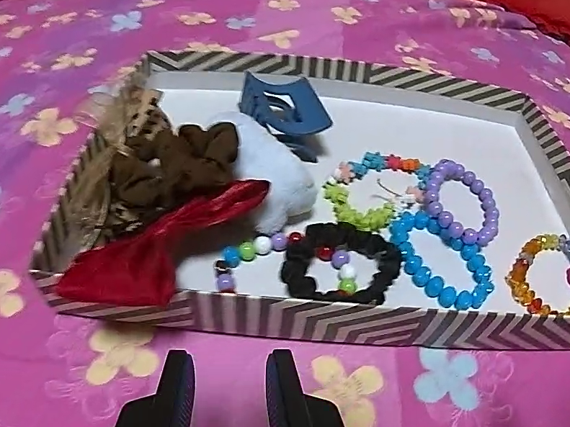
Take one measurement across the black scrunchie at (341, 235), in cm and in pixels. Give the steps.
Actual size ≈ 6.2 cm
Opposite edges: (284, 257), (401, 267)
Apparent size = √((401 - 284)² + (267 - 257)²) = 117 px
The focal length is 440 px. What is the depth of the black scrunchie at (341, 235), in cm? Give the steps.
Distance = focal length × actual size / apparent size = 440 × 6.2 / 117 = 23.3 cm
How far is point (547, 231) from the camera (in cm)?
24.8
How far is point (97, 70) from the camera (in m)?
0.393
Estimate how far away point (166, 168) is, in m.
0.225
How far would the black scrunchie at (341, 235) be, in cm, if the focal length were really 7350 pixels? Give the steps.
Distance = focal length × actual size / apparent size = 7350 × 6.2 / 117 = 389.5 cm
